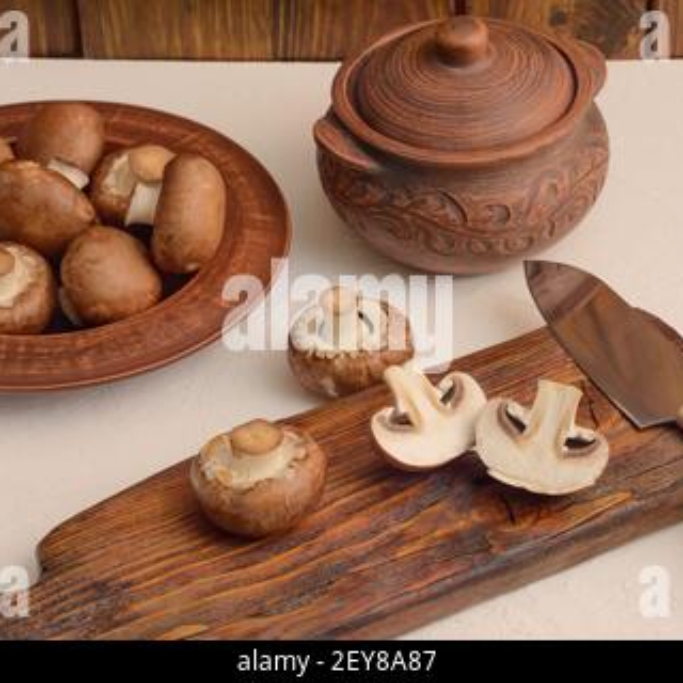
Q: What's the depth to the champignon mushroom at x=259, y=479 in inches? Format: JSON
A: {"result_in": 34.0}
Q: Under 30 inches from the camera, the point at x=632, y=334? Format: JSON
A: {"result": false}
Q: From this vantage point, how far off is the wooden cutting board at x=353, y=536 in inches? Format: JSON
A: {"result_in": 34.5}
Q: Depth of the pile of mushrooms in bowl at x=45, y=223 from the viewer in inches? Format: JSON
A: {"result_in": 38.1}
